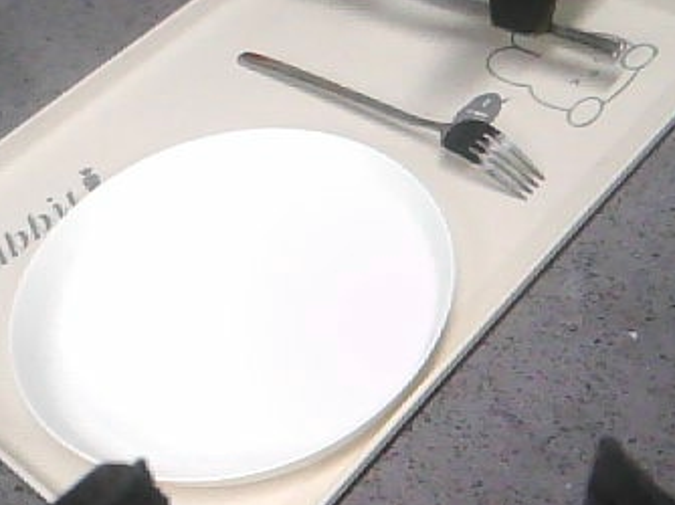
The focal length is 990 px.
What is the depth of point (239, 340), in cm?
40.5
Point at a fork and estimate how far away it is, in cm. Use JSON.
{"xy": [479, 142], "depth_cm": 44.4}
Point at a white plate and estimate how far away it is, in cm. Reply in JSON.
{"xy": [241, 297], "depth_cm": 41.9}
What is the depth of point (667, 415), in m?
0.36
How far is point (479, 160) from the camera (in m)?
0.44
